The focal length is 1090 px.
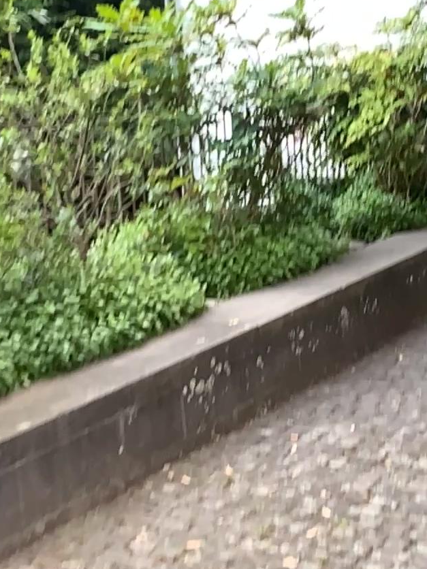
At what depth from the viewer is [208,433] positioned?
477cm

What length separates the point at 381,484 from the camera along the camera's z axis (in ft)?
13.4

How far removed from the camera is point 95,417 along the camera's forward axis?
4106mm

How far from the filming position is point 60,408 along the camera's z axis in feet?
13.1

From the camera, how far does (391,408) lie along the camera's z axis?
194 inches
